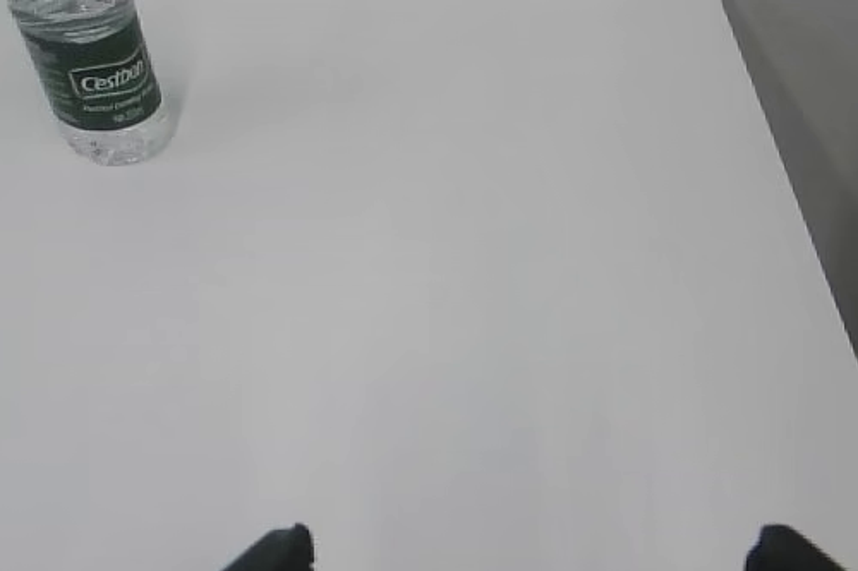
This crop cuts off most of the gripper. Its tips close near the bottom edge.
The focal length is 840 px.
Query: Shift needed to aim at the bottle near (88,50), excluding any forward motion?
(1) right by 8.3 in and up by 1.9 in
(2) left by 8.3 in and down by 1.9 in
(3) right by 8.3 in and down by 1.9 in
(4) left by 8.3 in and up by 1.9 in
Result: 4
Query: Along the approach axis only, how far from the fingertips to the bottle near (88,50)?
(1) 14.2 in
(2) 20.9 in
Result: 1
